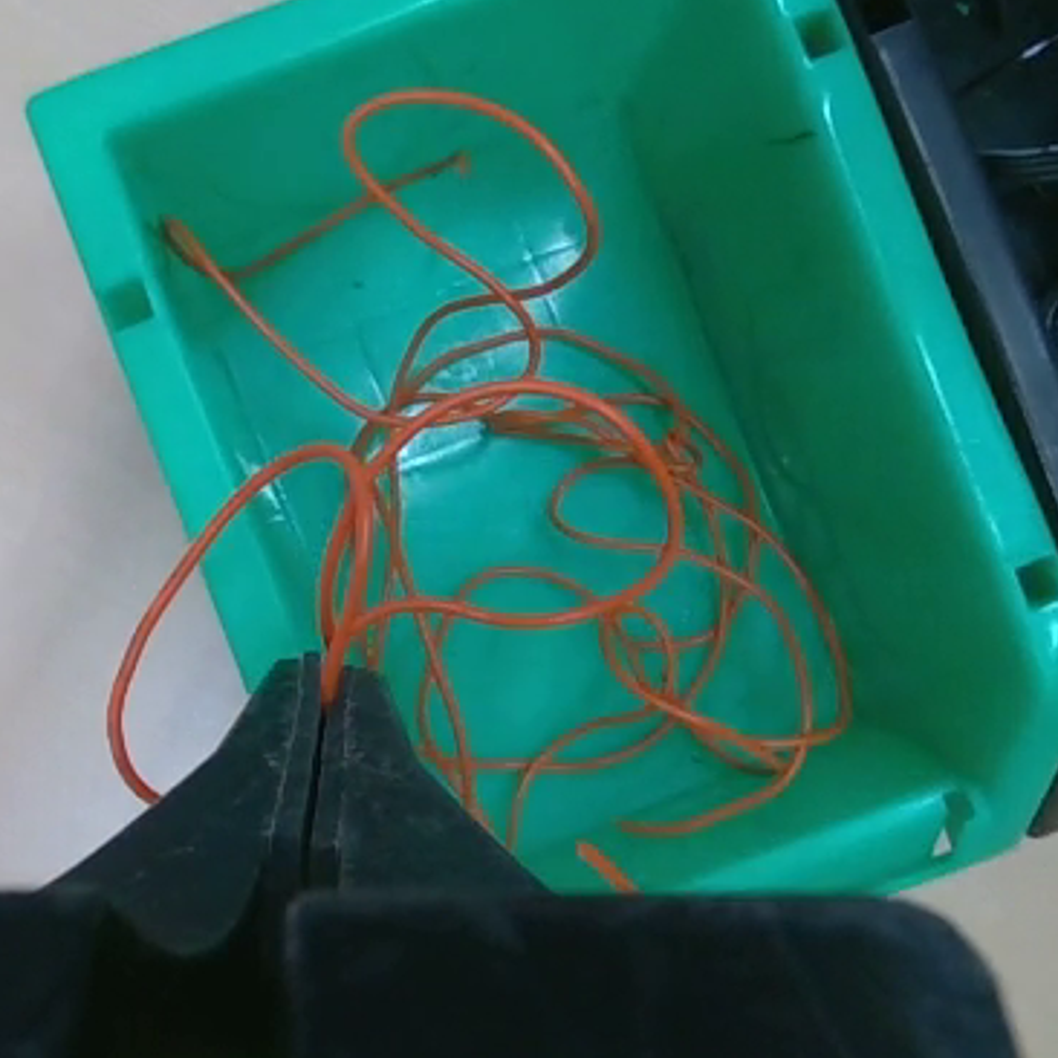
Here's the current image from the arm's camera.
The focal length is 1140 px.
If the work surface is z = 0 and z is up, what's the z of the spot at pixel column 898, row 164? Its height is 8.0cm.
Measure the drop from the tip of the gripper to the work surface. I'd estimate 9.7cm.
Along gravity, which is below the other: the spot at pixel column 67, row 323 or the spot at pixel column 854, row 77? The spot at pixel column 67, row 323 is lower.
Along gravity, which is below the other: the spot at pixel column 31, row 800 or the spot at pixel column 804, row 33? The spot at pixel column 31, row 800 is lower.
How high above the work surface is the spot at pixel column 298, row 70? Its height is 7.7cm.
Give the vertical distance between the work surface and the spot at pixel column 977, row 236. Its height is 8.1cm.
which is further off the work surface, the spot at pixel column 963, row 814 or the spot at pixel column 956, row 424 It's the spot at pixel column 956, row 424.
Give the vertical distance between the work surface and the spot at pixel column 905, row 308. Its height is 8.0cm.
